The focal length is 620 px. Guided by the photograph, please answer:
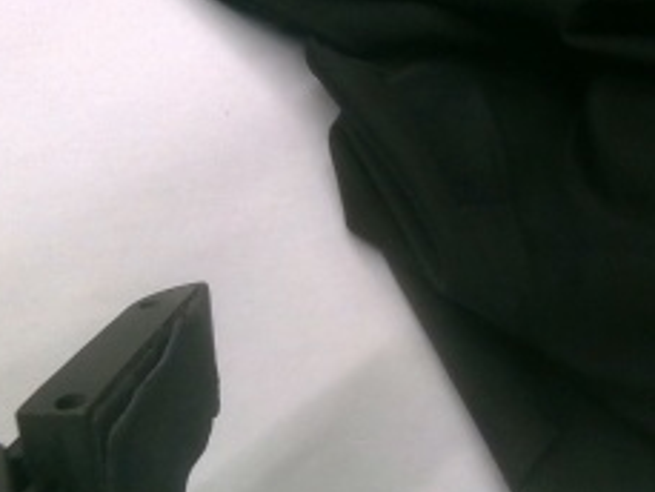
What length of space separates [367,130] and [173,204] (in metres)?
0.055

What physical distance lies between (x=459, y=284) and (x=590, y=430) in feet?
0.139

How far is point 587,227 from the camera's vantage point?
0.152 m

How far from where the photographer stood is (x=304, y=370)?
0.145 meters

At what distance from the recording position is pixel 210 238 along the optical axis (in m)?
0.165

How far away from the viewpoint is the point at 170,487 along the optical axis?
8.1 centimetres

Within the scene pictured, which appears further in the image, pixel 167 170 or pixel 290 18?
pixel 290 18

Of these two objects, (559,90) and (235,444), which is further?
(559,90)

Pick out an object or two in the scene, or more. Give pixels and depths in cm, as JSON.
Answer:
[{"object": "crumpled black fabric garment", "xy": [576, 153], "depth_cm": 16.7}]

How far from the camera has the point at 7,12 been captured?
20.9cm

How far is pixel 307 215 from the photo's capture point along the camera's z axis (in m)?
0.168

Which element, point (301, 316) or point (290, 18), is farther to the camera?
point (290, 18)

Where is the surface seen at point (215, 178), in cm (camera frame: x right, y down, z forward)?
(-3.0, -1.8, 17.5)

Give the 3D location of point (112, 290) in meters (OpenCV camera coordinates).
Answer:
(-0.052, 0.011, 0.157)

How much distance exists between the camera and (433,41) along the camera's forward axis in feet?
0.583

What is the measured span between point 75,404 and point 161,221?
0.338 ft

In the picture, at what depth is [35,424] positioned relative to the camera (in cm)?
6.6

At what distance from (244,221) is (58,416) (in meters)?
0.105
